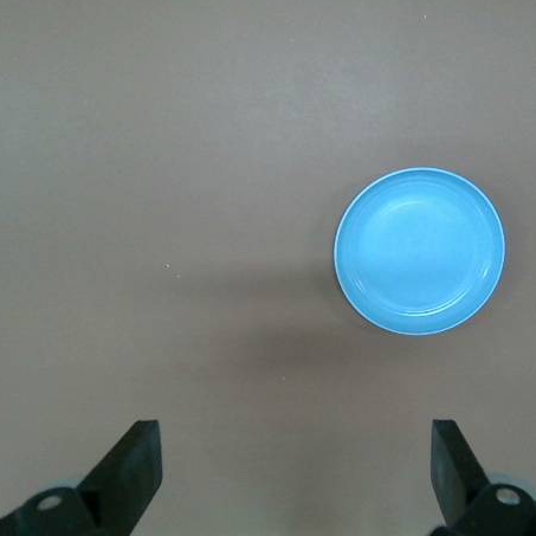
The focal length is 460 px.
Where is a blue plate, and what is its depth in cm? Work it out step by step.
Pixel: (419, 249)
Endpoints: (334, 251), (504, 251)
Size in pixels = 504 − 334 = 170 px
True size ≈ 19.7 cm
Distance = focal length × true size ÷ size in pixels = 460 × 19.7 ÷ 170 = 53.3 cm
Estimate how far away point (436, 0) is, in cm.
50.6
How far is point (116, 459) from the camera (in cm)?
12.3
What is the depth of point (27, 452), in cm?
59.8
